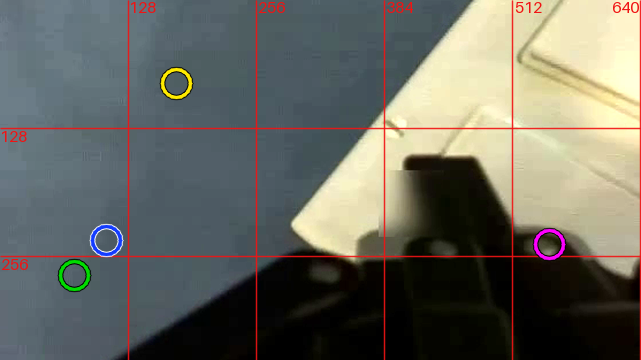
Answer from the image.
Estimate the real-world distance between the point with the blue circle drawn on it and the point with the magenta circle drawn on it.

Around 15.3 centimeters, point to point.

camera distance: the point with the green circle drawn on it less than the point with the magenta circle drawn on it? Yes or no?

No.

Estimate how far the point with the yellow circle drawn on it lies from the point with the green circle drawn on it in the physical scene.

Just about 6.6 centimeters.

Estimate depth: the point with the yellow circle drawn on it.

Close to 26.2 centimeters.

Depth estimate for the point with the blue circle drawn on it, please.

Around 24.8 centimeters.

